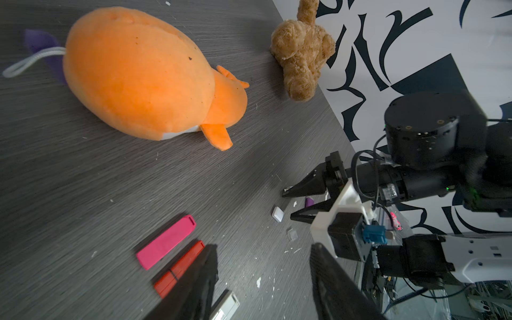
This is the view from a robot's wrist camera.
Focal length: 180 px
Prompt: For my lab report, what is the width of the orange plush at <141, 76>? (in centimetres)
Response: 9.8 cm

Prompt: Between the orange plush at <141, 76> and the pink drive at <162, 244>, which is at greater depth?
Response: the pink drive

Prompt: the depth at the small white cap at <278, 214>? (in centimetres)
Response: 29.1 cm

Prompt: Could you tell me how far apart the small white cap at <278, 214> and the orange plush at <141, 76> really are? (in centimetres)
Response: 24.5 cm

